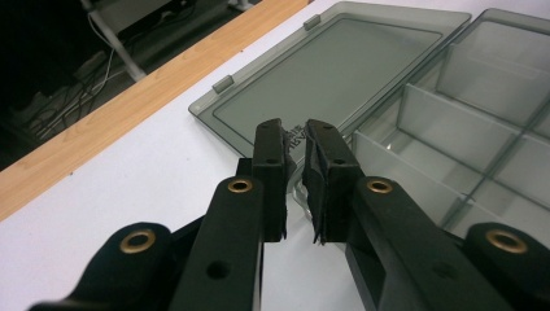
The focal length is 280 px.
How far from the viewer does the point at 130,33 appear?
173.3 cm

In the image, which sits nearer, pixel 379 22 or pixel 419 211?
pixel 419 211

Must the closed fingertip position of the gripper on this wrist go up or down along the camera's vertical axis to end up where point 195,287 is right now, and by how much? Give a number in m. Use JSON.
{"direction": "down", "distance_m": 0.016}

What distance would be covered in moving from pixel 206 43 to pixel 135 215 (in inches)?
9.81

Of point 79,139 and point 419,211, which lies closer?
point 419,211

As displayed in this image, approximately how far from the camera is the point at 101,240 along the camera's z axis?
0.655 ft

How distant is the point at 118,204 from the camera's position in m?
0.216

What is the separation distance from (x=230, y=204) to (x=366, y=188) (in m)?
0.037

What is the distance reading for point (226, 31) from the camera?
0.371m

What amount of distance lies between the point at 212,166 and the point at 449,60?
0.610ft

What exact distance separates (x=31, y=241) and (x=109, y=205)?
0.204 feet

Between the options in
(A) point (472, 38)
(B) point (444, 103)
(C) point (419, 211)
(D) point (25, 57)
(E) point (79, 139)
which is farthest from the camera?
(D) point (25, 57)

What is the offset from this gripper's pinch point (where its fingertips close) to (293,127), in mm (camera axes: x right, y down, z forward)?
(5, -28, 106)

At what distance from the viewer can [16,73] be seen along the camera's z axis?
4.822 feet

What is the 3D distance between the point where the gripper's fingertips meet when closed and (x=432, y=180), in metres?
0.069

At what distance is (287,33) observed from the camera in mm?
306

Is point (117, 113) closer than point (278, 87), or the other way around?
point (278, 87)

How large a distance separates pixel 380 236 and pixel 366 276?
0.019m

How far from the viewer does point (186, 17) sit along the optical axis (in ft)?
6.012

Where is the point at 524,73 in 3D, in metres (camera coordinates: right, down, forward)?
(0.146, -0.048, 0.162)

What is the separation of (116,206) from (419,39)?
0.969ft

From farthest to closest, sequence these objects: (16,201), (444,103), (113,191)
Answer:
(16,201) > (113,191) > (444,103)

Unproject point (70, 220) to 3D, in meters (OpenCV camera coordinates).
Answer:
(-0.157, 0.051, 0.215)

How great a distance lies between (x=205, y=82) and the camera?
0.283 m

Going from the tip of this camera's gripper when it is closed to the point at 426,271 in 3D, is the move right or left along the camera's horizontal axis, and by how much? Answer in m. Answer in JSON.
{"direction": "right", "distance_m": 0.017}

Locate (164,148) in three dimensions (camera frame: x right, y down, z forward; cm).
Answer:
(-9.4, -0.6, 24.1)

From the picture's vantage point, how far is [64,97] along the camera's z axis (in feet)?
5.149
